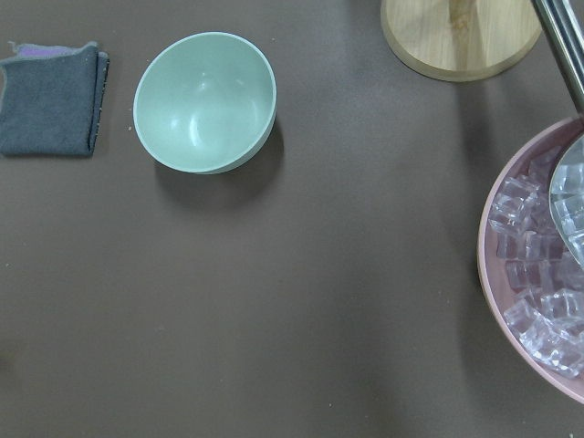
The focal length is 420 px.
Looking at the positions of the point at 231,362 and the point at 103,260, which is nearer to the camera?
the point at 231,362

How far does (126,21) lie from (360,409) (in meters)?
0.474

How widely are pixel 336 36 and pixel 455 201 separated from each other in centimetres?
20.4

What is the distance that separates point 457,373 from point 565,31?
10.35 inches

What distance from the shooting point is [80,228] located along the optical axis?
439 millimetres

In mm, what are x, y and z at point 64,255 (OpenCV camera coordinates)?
(-237, 40, 437)

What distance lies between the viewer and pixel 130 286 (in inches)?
16.42

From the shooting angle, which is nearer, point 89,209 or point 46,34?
point 89,209

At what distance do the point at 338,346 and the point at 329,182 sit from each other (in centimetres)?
15.0

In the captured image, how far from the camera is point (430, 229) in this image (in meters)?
0.376

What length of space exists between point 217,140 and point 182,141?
0.114ft

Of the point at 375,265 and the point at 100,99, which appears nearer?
the point at 375,265

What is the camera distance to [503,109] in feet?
1.262

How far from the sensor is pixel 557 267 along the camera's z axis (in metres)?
0.305

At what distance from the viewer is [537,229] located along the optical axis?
0.316 meters

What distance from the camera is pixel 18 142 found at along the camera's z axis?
0.456m

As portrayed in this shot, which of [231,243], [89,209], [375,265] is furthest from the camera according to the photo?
[89,209]

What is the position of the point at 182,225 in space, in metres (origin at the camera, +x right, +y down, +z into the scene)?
(-0.110, 0.008, 0.420)

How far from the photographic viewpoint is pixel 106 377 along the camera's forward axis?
1.326 feet

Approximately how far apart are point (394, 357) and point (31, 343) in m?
0.357

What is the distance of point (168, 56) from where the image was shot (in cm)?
39.8

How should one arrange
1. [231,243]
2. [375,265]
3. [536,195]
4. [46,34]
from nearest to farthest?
[536,195], [375,265], [231,243], [46,34]

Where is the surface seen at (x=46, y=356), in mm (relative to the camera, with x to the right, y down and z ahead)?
(-245, 138, 419)
